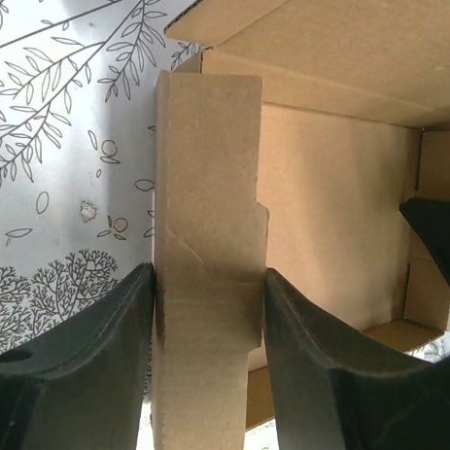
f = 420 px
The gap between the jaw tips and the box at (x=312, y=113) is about 10.5 centimeters.
